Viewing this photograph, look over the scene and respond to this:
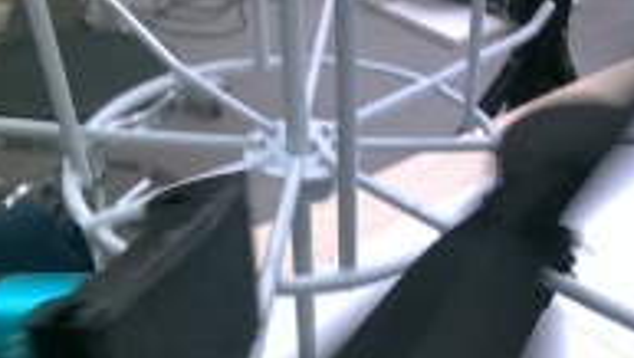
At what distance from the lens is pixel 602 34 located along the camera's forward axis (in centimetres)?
236.3

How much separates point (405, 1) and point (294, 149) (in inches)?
94.42

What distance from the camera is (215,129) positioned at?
1819mm

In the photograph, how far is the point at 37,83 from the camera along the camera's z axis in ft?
3.662

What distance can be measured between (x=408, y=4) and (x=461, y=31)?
25.5 centimetres

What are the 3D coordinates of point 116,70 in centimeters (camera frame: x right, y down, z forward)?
(-29.2, -16.3, 115.5)

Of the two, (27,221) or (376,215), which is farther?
(376,215)

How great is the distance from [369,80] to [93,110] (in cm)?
107.8

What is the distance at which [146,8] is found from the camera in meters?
2.460

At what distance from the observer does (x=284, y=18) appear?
15.6 cm

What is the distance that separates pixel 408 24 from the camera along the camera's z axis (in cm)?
235.3

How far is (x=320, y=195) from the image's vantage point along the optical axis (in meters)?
0.171

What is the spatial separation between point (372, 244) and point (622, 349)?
0.547 feet

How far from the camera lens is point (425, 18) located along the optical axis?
7.758ft

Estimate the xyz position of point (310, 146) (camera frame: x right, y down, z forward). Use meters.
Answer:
(-0.001, -0.008, 0.173)

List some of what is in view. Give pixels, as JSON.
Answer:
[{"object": "black strap", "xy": [461, 290]}]
